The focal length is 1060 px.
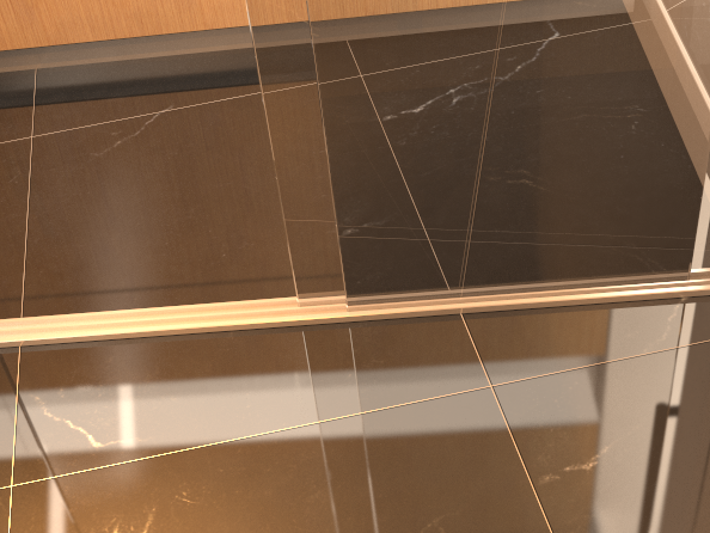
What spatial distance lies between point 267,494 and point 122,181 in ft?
3.91

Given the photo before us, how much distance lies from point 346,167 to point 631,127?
22.0 inches

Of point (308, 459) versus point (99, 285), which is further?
point (99, 285)

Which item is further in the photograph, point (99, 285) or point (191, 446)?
point (99, 285)

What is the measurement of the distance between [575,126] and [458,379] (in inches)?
22.4

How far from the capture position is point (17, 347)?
242 cm

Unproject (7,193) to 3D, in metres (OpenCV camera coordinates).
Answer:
(-0.96, -0.20, 2.91)

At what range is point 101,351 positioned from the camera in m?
2.39

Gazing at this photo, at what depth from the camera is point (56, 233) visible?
2.74 m

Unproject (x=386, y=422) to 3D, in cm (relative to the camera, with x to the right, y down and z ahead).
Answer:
(6, 32, 215)

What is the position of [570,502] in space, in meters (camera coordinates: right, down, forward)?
(0.40, 0.44, 1.96)

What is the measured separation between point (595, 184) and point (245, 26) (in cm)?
157

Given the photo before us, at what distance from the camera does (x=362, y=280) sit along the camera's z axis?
2.32 m

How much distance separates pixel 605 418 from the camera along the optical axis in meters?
2.11

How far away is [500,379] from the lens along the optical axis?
2.21 meters

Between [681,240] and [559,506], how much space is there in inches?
25.9

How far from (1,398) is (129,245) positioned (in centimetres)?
55

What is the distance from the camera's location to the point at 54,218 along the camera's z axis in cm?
280

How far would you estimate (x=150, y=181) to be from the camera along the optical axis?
2.89m

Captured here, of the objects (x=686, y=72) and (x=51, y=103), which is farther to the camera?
(x=51, y=103)

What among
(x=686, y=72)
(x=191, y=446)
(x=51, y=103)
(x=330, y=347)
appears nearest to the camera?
(x=686, y=72)

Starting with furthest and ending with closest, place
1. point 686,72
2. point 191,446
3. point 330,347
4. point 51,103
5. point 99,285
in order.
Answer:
point 51,103, point 99,285, point 330,347, point 191,446, point 686,72

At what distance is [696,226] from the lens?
224 centimetres
